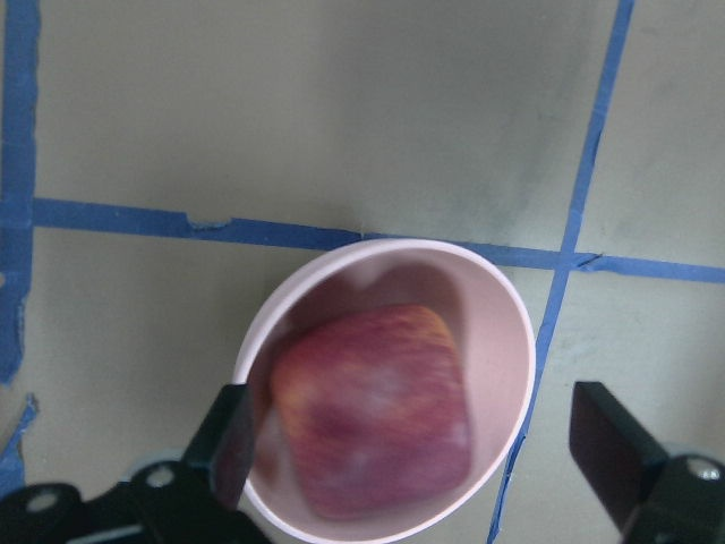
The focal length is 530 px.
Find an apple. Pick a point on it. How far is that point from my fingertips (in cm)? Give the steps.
Where the fingertips would meet: pixel (409, 398), depth: about 15.9 cm
Apple: pixel (368, 396), depth: about 17.9 cm
Ahead = object depth - fingertip depth = 17.9 - 15.9 = 2.0 cm
Right of the fingertips: about -1.2 cm
Down from the fingertips: about 0.4 cm
Straight-line distance = sqrt(ahead^2 + right^2 + down^2) = sqrt(2.0^2 + (-1.2)^2 + 0.4^2) = 2.4 cm
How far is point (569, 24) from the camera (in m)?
0.240
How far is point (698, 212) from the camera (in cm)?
30.6
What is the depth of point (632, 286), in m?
0.300
